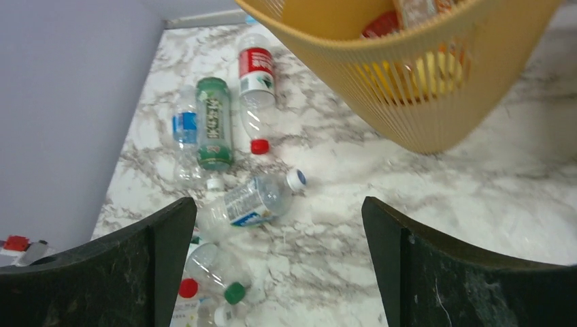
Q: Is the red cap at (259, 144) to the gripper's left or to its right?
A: left
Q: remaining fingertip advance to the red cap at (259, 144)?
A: 26.2 cm
